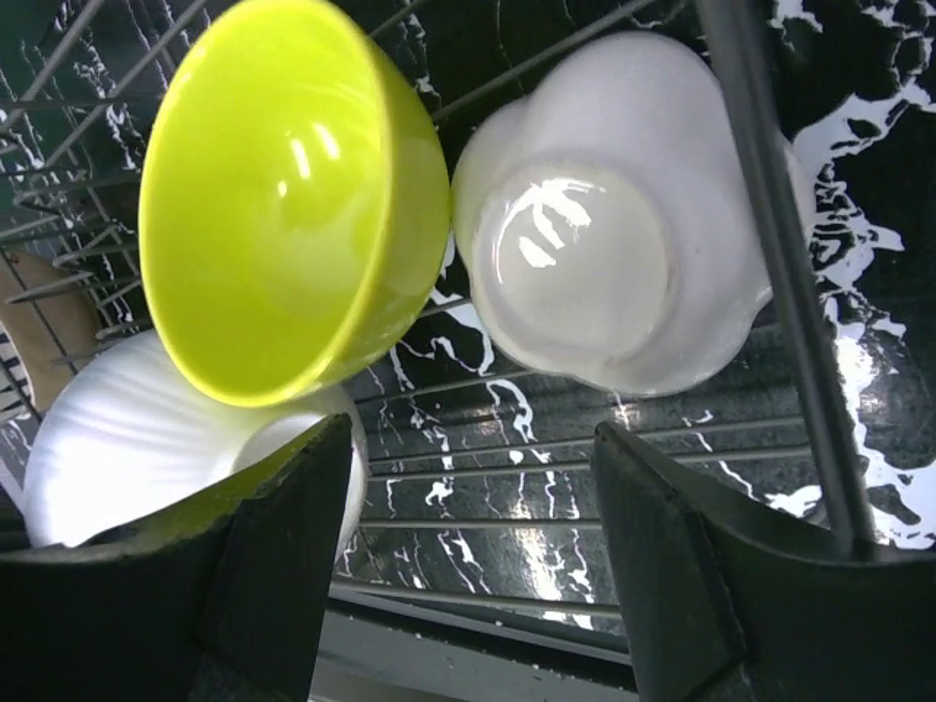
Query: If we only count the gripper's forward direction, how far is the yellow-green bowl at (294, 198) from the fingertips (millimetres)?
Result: The yellow-green bowl at (294, 198): 92 millimetres.
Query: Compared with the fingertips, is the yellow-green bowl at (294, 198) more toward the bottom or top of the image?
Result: The yellow-green bowl at (294, 198) is closer to the top edge than the fingertips.
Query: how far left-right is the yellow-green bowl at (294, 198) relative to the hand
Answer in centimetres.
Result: That's 6.1 centimetres to the left.
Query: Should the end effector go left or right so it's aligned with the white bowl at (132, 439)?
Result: That's left.
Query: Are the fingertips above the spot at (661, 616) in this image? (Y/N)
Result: Y.
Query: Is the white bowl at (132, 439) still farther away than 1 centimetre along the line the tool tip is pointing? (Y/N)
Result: Y
